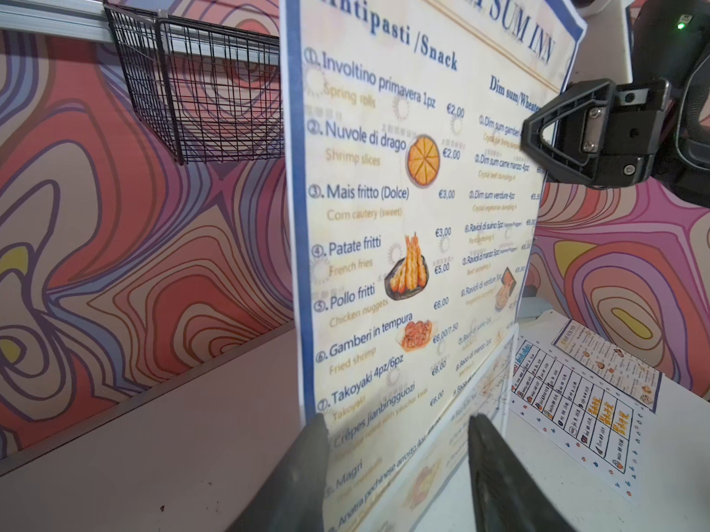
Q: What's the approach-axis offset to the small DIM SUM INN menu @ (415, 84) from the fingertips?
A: 6.7 cm
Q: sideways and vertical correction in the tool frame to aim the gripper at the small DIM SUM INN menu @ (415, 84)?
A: right: 0.8 cm / up: 9.3 cm
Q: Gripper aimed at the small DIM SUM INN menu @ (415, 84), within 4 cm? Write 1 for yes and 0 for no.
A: 0
